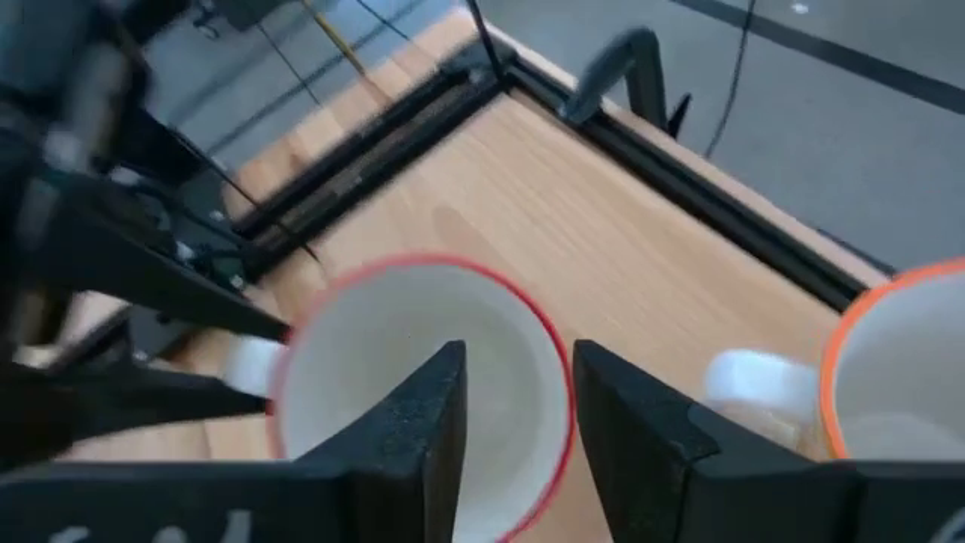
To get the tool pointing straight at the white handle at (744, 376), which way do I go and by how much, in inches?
Right by 2.7 inches, then down by 0.9 inches.
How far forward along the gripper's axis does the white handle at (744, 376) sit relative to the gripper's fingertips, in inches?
1.1 inches.
